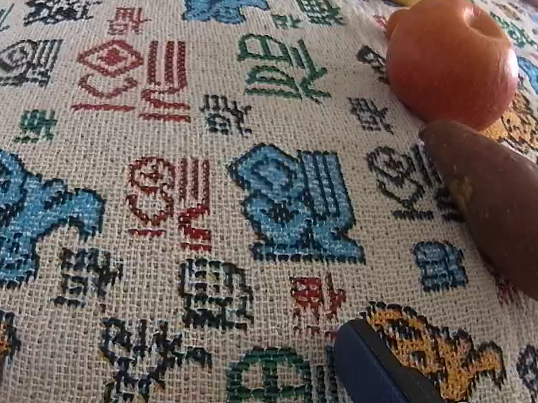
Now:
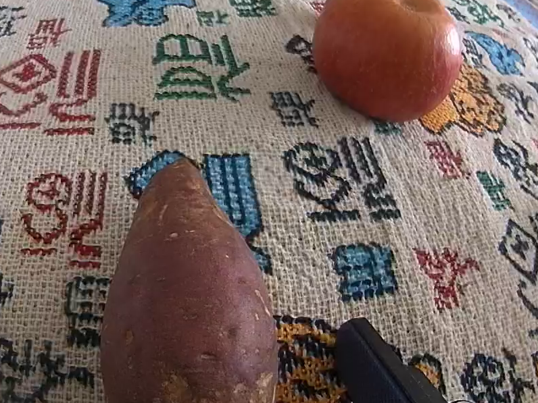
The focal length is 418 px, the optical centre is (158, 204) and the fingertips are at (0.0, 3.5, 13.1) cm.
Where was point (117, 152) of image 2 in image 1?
[216, 141]
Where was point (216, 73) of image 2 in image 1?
[298, 75]
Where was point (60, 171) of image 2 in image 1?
[161, 155]
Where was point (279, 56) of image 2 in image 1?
[352, 64]
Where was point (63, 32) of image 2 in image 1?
[143, 21]
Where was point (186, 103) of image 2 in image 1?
[275, 101]
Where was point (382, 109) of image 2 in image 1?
[449, 121]
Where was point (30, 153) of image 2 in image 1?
[127, 135]
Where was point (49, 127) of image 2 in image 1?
[143, 111]
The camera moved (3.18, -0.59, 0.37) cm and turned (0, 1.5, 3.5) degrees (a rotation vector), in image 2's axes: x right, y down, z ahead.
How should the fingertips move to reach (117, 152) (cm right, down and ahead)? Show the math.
Match in image 1: (216, 141)
Lens distortion: small
Without the rotation = (216, 141) rotated by (0, -1.5, -3.5) degrees = (201, 138)
Disparity in x = 201 - 117 = 84 px
Pixels from centre = 201 - 158 = 43 px
Depth = (focal length * move right - pixels from centre * move ahead) / disparity = (418 * 3.18 - 43 * 0.37) / 84 = (1329.24 - 15.91) / 84 = 1313.33 / 84 = 15.6 cm
Right of the camera = (x - centre x) * depth / focal length = (117 - 158) * 15.6 / 418 = -1.5 cm
Down from the camera = (y - centre y) * depth / focal length = (152 - 204) * 15.6 / 418 = -1.9 cm
Offset = (right, down, depth) - fingertips = (-1.5, -1.9, 15.6) - (0.0, 3.5, 13.1) = (-1.5, -5.4, 2.5) cm
Between the fingers? no
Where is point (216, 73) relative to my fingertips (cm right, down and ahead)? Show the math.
Match in image 1: (298, 75)
Lens distortion: too large to triangulate
Depth by eye ~ 18.4 cm
Right of the camera ~ 2.7 cm
Down from the camera ~ -6.0 cm
Offset = (right, down, depth) - fingertips = (2.7, -6.0, 18.4) - (0.0, 3.5, 13.1) = (2.7, -9.5, 5.3) cm
Between the fingers? no
